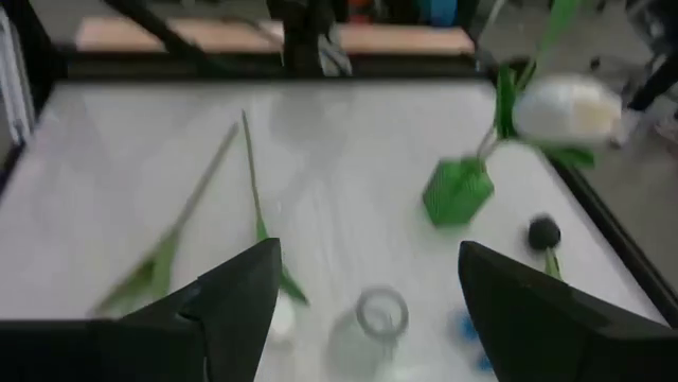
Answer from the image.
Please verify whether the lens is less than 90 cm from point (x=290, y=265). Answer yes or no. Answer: yes
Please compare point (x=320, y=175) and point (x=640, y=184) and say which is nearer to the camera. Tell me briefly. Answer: Point (x=320, y=175) is closest.
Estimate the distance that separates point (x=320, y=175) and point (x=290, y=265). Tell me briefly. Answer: The distance is about 13.3 cm.
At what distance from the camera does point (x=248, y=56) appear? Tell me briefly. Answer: Depth: 56.2 cm.
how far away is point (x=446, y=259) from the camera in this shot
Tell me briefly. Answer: About 40.0 cm from the camera.
